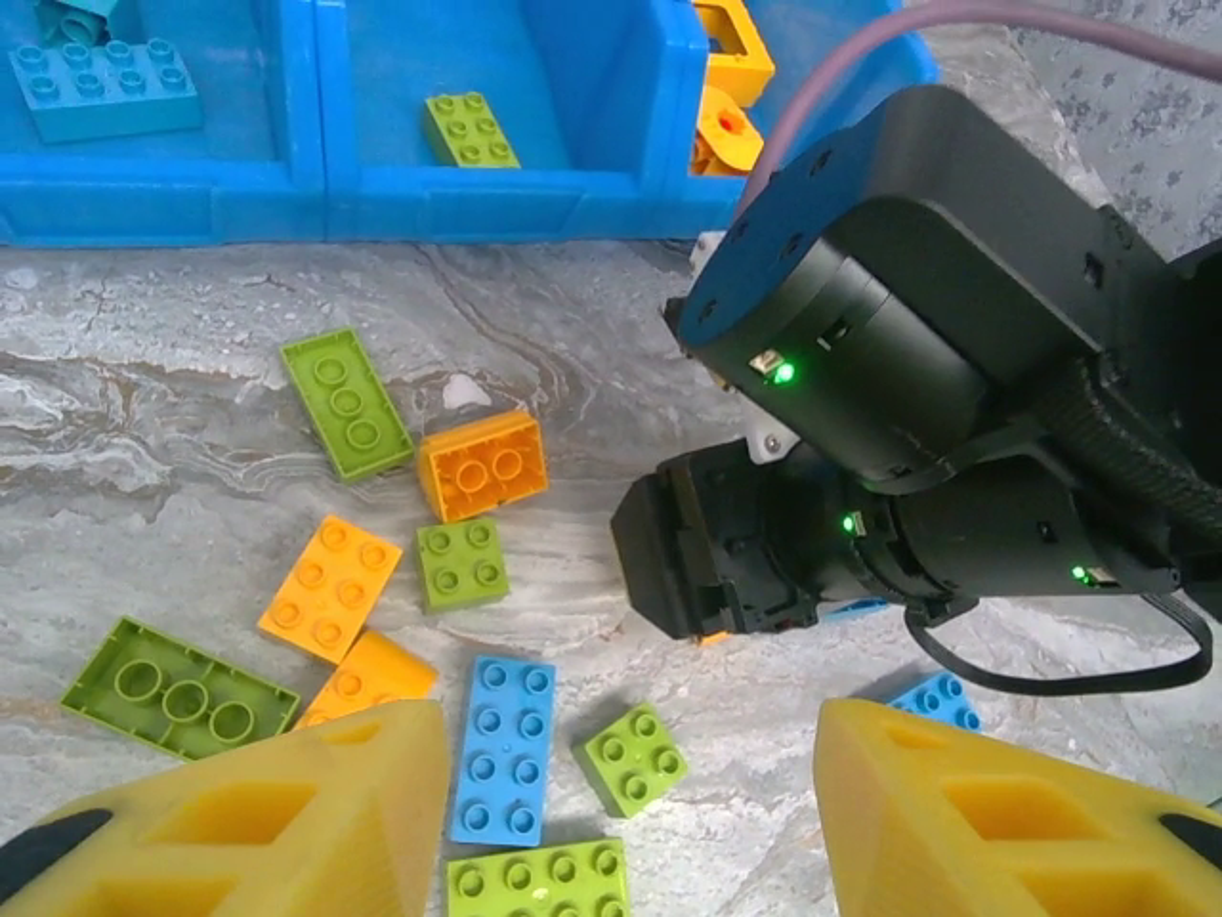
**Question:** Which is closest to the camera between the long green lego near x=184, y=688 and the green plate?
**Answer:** The long green lego, I think.

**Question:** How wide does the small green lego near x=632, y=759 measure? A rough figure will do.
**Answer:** I'd estimate 3 centimeters.

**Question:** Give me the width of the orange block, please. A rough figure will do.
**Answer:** Close to 5 centimeters.

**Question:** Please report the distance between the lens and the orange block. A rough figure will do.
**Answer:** It's 30 centimeters away.

